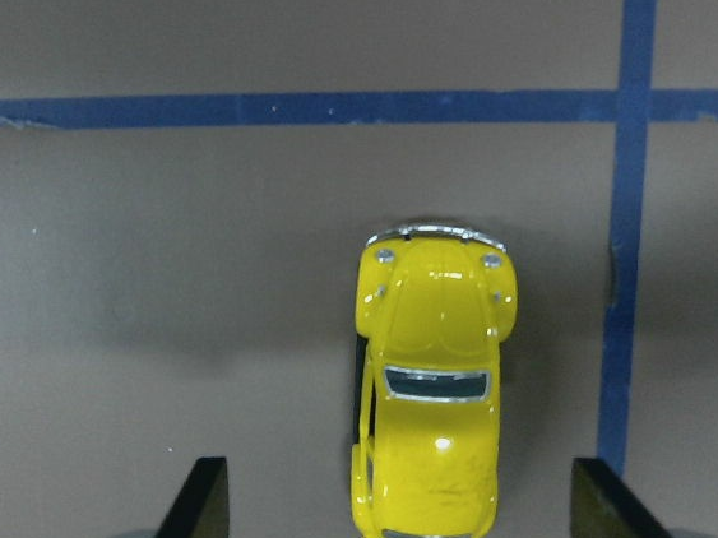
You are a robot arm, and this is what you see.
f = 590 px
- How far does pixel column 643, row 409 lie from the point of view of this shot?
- Around 20.3 centimetres.
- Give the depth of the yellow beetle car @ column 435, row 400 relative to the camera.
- It's roughly 16.6 centimetres from the lens.
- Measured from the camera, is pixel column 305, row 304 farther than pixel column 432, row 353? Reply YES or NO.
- YES.
